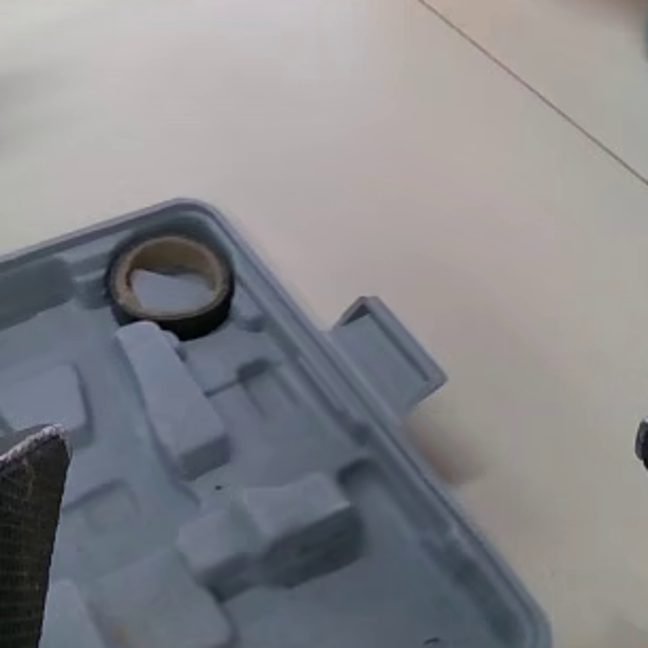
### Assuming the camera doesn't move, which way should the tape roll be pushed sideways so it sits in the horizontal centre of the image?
right

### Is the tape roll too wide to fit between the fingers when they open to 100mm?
no

